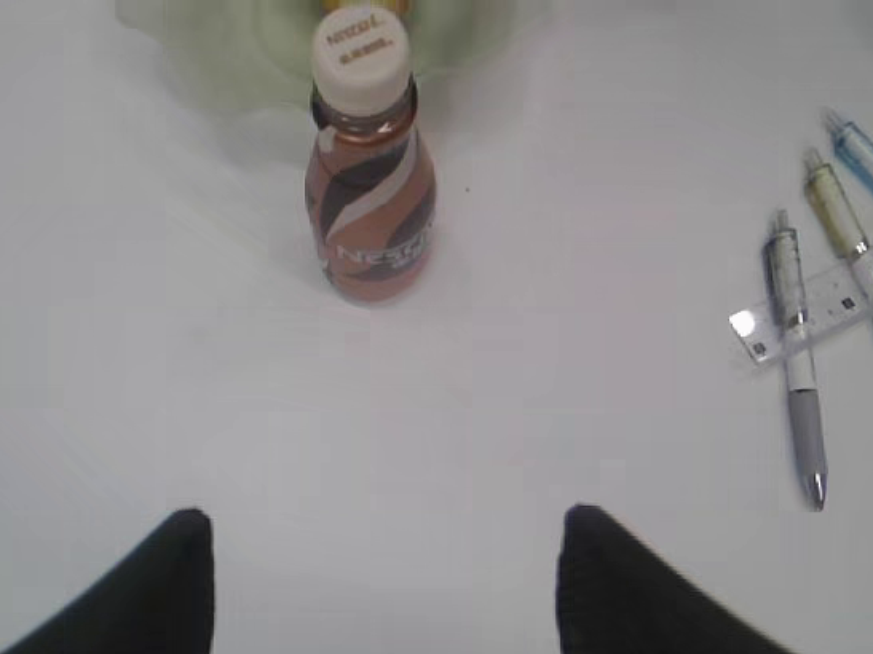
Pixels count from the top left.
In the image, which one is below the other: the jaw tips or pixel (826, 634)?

Pixel (826, 634)

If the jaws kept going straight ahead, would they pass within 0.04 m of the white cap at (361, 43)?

No

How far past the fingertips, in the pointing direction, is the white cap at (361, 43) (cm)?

17.0

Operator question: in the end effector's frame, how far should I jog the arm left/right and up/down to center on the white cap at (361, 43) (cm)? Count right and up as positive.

-0.6, 7.6

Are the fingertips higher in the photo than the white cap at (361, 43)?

No

